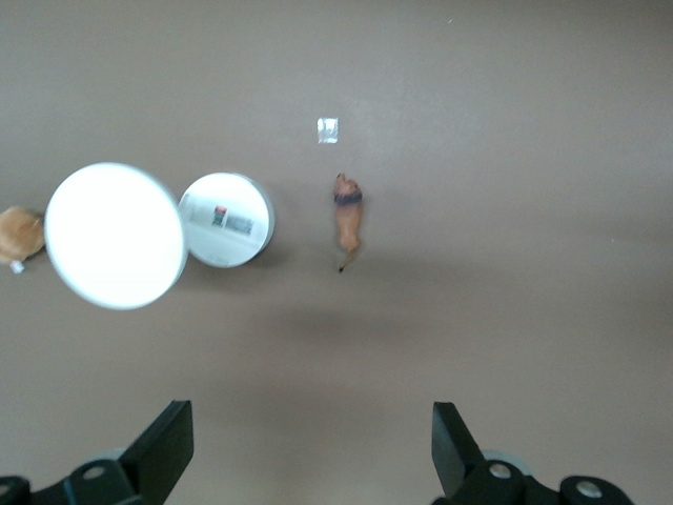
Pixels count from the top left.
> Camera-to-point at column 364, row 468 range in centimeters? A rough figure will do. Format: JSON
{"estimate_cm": 60}
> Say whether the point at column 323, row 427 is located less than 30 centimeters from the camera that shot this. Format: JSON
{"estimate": false}
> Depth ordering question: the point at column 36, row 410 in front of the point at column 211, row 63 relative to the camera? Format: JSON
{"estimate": false}
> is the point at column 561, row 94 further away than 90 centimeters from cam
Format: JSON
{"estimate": false}
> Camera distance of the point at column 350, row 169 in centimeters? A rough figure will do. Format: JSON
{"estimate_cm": 52}
